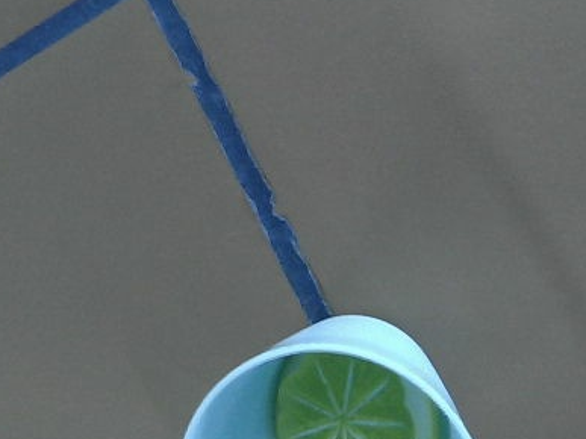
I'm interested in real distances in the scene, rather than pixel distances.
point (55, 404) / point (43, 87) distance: 12 cm
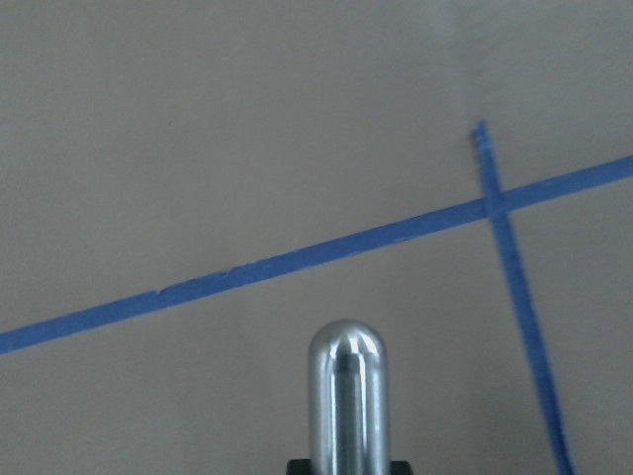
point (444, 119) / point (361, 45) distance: 6 cm
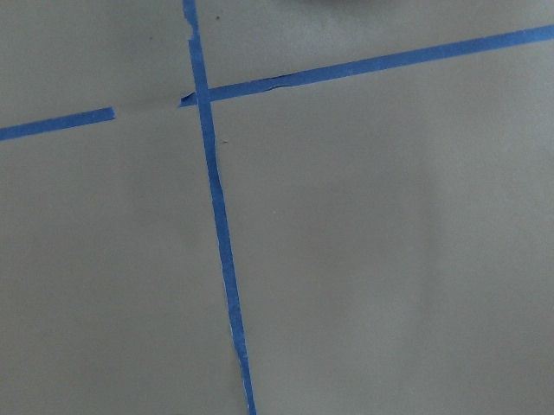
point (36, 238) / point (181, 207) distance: 12 cm
